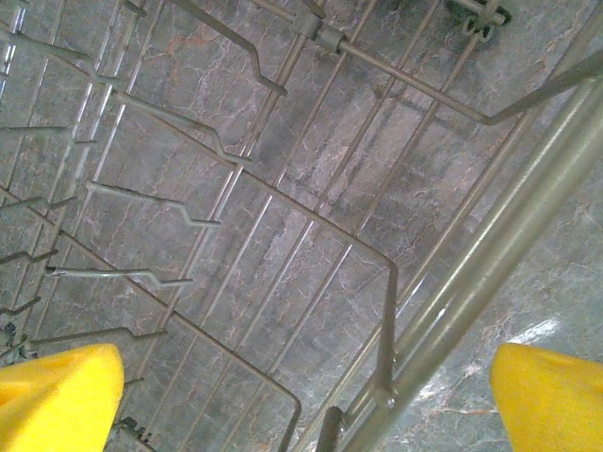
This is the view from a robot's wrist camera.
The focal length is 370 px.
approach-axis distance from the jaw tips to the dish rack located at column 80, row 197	20.9 centimeters
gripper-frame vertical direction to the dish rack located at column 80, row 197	down
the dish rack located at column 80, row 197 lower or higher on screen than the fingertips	higher
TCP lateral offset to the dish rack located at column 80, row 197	left by 18.4 centimeters
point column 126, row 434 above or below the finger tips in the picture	below
